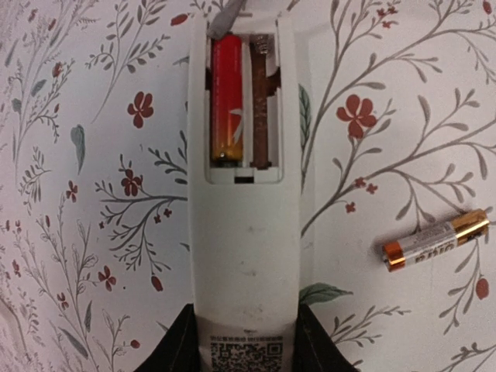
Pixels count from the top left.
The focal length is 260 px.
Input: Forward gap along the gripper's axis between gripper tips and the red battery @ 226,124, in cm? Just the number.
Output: 1.7
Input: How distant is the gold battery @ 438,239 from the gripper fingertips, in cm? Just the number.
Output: 7.6
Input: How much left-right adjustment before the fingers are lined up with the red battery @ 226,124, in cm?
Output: left 0.6
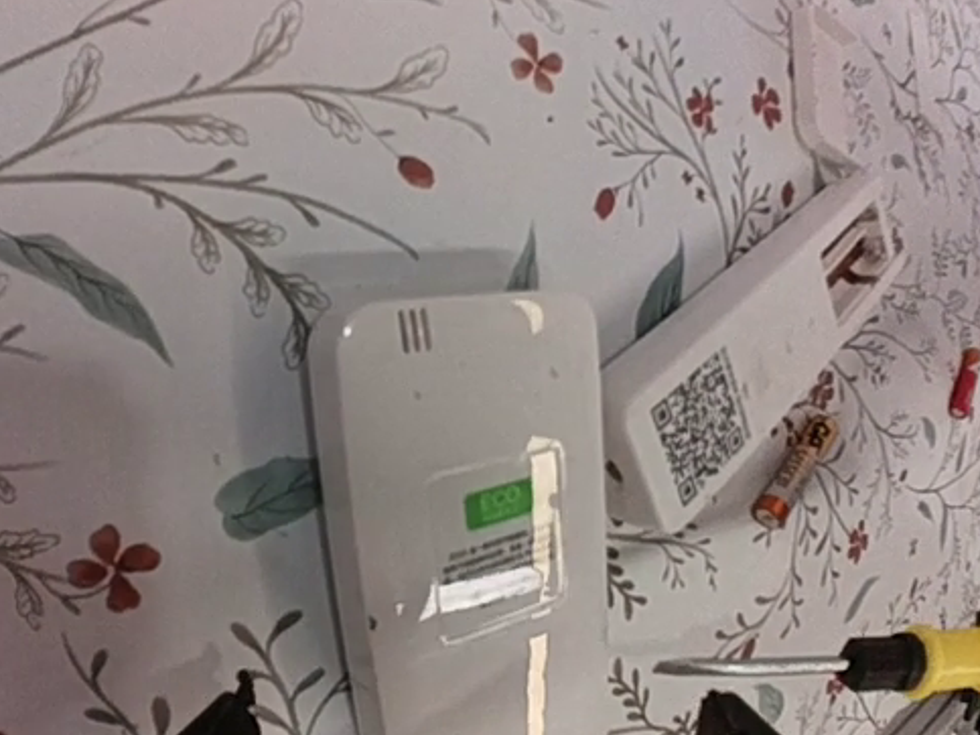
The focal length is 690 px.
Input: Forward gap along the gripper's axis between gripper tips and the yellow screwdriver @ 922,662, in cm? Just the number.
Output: 2.6
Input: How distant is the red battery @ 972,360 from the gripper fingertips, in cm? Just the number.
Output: 33.6
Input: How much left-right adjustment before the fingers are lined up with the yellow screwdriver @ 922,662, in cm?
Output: right 10.3
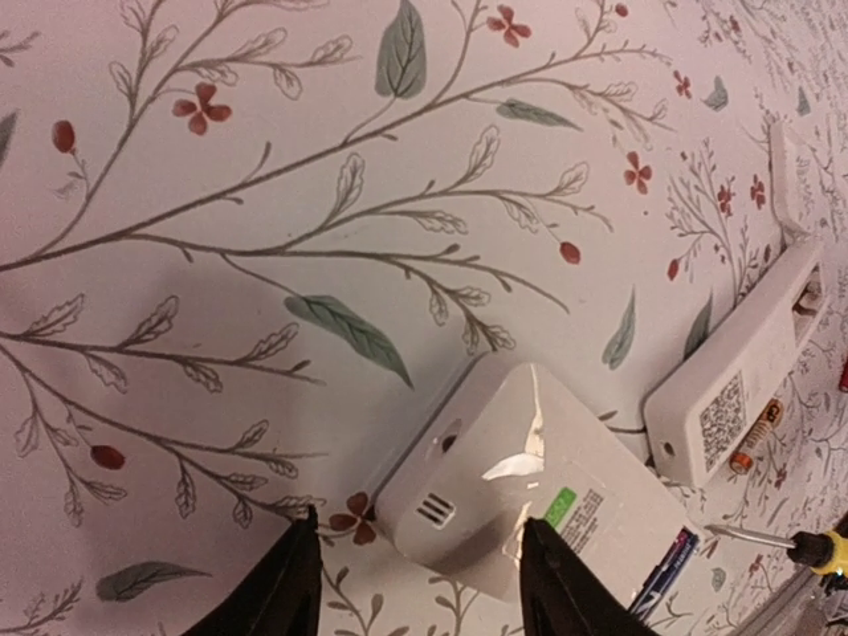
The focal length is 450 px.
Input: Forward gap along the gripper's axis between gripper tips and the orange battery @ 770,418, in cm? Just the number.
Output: 6.8
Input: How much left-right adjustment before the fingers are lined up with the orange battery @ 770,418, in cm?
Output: right 16.8
